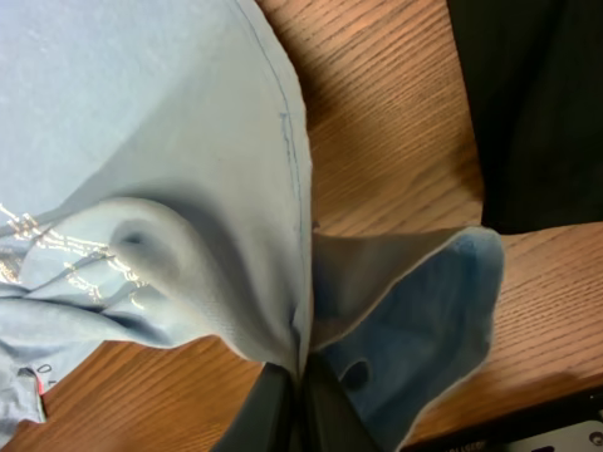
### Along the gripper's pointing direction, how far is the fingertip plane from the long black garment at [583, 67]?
Around 16.2 cm

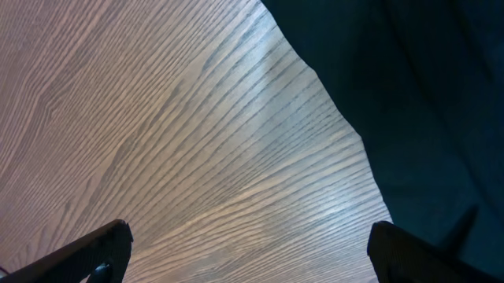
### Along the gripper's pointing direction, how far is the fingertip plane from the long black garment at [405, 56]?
Around 9.8 cm

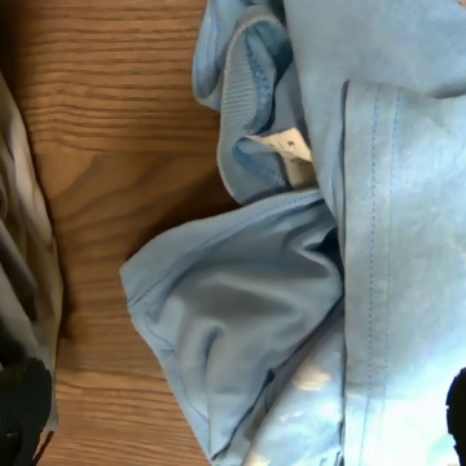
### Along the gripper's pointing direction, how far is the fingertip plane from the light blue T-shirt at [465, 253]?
Around 7.3 cm

